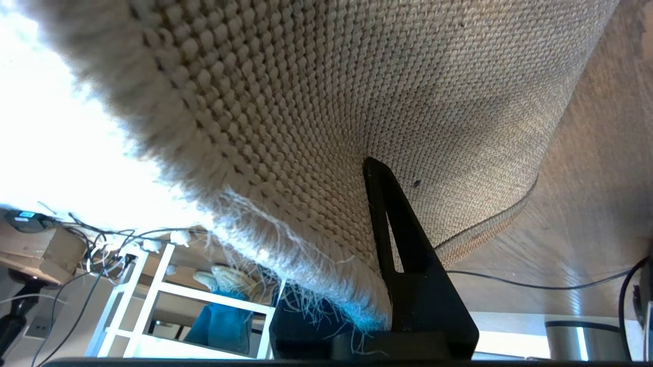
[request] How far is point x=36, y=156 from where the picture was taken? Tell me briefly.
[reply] Roughly 0.622 m.
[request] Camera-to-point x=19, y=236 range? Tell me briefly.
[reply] About 1.006 m from the camera.
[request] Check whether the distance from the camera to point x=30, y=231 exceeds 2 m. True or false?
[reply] False.
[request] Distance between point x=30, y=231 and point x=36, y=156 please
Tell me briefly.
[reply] Estimated: 0.570 m.
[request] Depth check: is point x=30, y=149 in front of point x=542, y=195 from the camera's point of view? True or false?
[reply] False.
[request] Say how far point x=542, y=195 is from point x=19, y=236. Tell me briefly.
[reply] It's about 1.361 m.
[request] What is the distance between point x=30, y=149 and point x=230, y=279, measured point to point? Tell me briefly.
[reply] The distance is about 0.824 m.
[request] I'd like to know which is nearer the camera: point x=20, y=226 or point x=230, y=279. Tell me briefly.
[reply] Point x=20, y=226.
